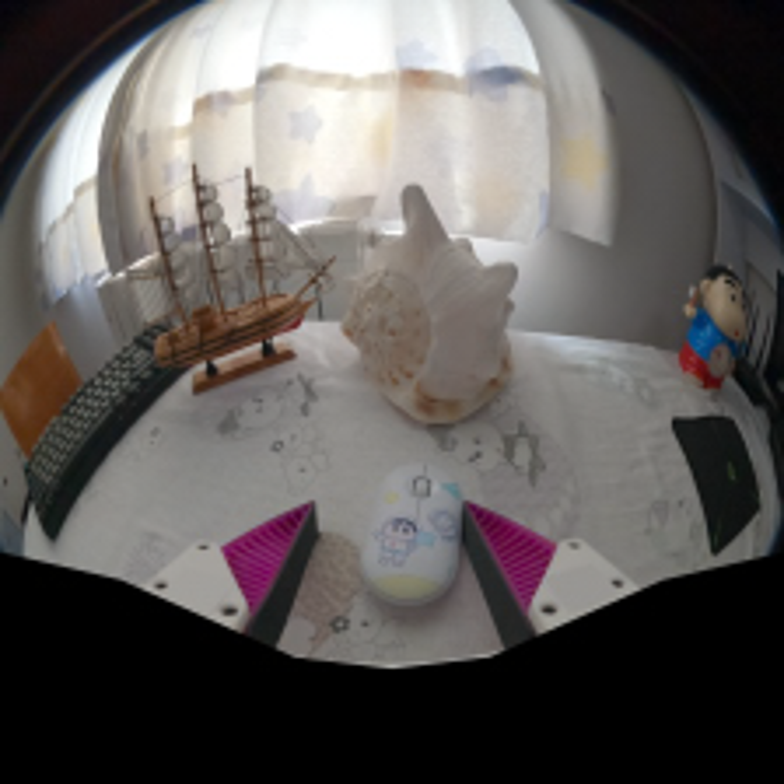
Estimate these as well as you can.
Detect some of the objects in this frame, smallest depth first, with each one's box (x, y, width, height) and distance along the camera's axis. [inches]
white conch shell: [343, 186, 175, 238], 9.7 in
wooden model sailing ship: [150, 164, 182, 228], 10.6 in

